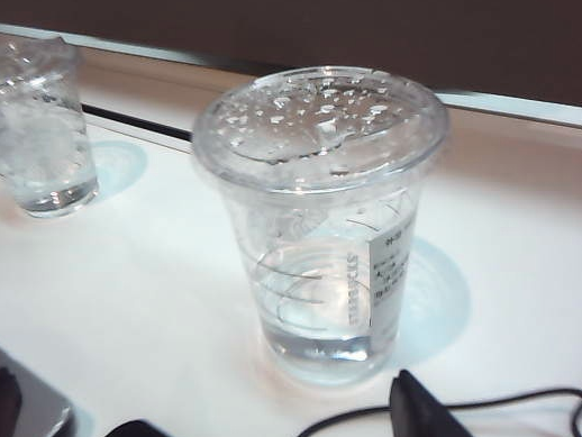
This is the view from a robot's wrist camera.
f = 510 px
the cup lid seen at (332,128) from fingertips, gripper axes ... Right 3.5 cm / up 0.3 cm / forward 10.9 cm
